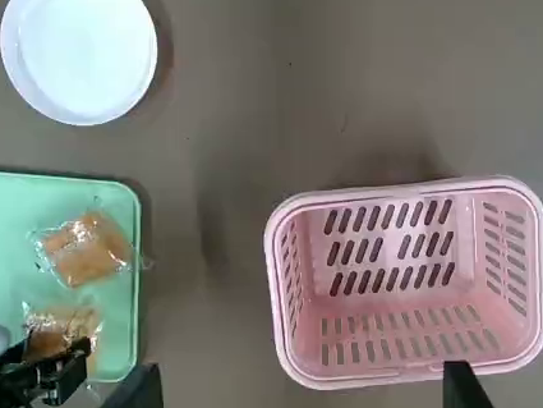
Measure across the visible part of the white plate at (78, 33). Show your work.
True size ≈ 18.5 cm
Edge pixels: (0, 44), (156, 44)
Size in pixels = 156 − 0 = 156 px
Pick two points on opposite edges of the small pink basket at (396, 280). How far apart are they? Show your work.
True size ≈ 20.0 cm
Edge pixels: (400, 187), (418, 381)
Size in pixels = √((418 − 400)² + (381 − 187)²) = 195 px
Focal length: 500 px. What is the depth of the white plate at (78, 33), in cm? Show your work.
Depth = focal length × true size / size in pixels = 500 × 18.5 / 156 = 59.3 cm
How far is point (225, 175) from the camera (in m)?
0.620
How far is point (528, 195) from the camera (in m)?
0.484
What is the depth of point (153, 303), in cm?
64.3
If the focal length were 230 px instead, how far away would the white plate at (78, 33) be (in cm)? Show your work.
Depth = focal length × true size / size in pixels = 230 × 18.5 / 156 = 27.3 cm
